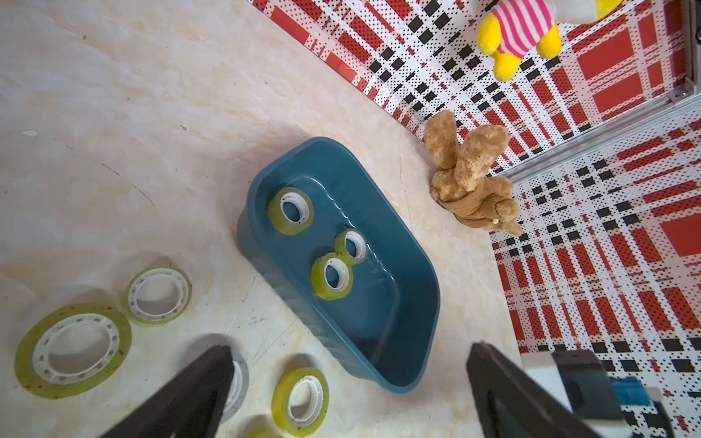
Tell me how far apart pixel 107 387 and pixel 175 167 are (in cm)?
16.2

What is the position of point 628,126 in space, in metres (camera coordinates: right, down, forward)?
(0.637, -0.200, 0.588)

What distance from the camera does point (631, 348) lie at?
0.51 m

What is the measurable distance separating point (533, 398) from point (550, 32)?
1.611 ft

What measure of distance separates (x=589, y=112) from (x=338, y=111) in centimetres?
60.2

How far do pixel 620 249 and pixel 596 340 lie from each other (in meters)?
0.19

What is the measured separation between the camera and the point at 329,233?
33.1 cm

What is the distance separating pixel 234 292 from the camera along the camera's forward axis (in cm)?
23.5

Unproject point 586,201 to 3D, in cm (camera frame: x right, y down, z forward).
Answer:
(58.0, -4.1, 63.5)

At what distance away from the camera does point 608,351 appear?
53.6 centimetres

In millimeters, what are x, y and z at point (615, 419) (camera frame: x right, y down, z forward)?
(158, 112, 157)

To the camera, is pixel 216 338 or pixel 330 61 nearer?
pixel 216 338

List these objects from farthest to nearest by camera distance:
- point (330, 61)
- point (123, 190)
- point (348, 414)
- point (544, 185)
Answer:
point (544, 185), point (330, 61), point (348, 414), point (123, 190)

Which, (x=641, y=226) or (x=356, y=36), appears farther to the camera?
(x=641, y=226)

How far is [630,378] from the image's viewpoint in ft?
1.66

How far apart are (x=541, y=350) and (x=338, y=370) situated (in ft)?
1.96

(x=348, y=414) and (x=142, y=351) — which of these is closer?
(x=142, y=351)

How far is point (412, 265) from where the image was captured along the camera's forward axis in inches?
14.04

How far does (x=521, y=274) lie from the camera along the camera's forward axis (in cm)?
70.1

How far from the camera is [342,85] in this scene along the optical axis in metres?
0.48

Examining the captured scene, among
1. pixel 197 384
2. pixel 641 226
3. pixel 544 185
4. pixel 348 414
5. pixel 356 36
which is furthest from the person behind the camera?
pixel 544 185

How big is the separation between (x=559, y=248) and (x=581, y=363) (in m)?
0.61

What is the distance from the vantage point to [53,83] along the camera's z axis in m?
0.20
